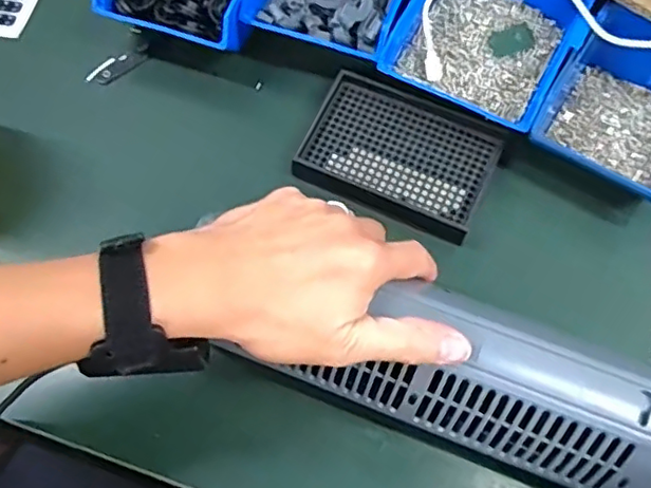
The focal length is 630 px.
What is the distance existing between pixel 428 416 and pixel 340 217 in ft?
0.414

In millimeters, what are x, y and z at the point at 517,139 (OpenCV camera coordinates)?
(140, -77, 476)

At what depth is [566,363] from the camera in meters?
0.357

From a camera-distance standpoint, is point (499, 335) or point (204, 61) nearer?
point (499, 335)

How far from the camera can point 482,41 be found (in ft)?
1.663

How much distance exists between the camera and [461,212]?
45.6 cm

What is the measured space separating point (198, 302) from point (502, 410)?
0.176 meters

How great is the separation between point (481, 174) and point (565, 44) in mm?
105

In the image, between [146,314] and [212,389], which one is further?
[212,389]

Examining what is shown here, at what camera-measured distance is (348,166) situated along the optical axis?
18.71 inches

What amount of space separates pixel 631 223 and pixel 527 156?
0.086 m

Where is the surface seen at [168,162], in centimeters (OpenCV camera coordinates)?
(-14.0, -7.3, 55.3)

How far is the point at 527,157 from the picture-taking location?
480mm

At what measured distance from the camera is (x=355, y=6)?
0.493 metres

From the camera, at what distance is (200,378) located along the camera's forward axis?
433mm

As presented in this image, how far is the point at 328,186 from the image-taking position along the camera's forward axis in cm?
47.0

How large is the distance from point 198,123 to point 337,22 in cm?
14.5

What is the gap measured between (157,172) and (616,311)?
1.249ft

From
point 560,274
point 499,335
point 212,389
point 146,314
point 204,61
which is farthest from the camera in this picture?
point 204,61

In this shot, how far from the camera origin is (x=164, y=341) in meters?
0.303

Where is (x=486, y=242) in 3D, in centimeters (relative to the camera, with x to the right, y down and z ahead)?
(11.8, -0.1, 48.0)

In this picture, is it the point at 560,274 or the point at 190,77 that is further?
the point at 190,77

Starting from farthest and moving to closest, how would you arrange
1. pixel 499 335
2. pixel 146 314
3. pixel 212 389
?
pixel 212 389 > pixel 499 335 > pixel 146 314
